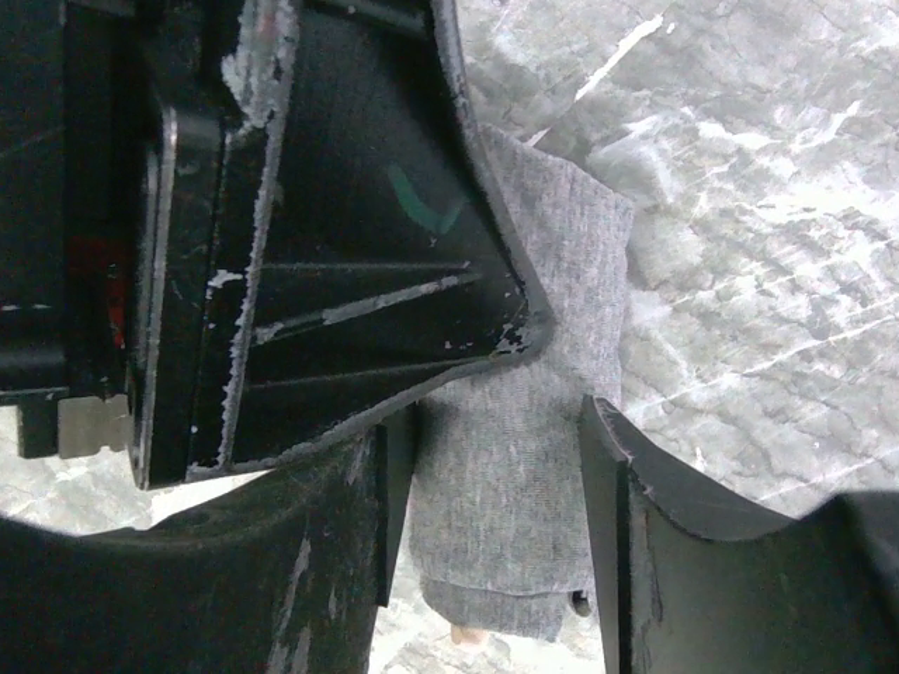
The fingertips would come level with the white fleck at x=641, y=28 after a forward move of 8.5 cm.
In the left-right direction, the white fleck at x=641, y=28 is displaced from the claw by 3.7 cm right.
Looking through the camera, the grey cloth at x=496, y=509 is about 14.6 cm away.
